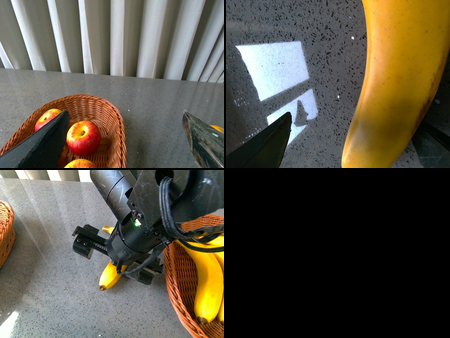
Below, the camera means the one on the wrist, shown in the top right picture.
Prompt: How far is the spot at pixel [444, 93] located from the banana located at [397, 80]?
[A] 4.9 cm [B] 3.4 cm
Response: [A]

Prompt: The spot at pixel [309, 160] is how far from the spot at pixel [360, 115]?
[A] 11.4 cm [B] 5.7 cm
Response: [A]

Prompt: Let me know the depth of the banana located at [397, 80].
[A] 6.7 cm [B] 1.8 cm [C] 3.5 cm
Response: [A]

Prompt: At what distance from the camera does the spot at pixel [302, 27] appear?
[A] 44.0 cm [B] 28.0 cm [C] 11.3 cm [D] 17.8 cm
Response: [C]

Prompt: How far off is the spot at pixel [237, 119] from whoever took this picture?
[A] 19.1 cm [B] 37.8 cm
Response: [A]

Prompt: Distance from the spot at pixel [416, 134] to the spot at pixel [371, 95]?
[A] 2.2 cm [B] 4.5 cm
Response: [B]

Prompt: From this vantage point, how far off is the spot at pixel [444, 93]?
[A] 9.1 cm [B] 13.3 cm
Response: [A]

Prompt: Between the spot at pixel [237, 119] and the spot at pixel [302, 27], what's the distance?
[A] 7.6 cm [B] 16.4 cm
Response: [B]

